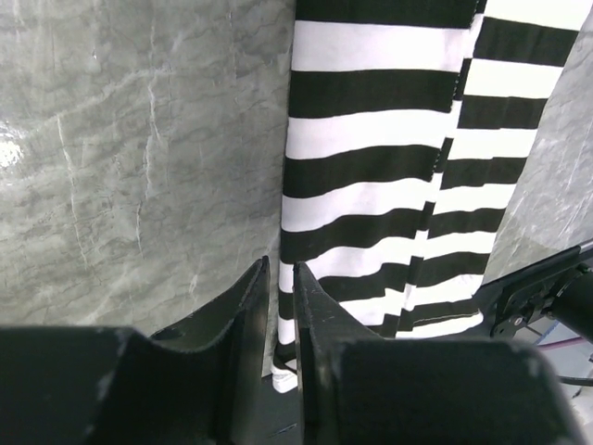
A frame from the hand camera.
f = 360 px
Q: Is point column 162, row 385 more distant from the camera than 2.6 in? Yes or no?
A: No
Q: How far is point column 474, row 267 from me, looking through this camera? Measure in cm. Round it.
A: Estimated at 28 cm.
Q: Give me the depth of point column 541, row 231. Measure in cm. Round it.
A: Roughly 33 cm.
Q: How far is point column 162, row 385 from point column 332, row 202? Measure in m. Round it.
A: approx 0.15 m
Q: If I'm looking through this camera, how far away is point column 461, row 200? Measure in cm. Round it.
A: Point column 461, row 200 sits about 25 cm away.
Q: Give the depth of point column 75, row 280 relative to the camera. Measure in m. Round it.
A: The depth is 0.16 m.
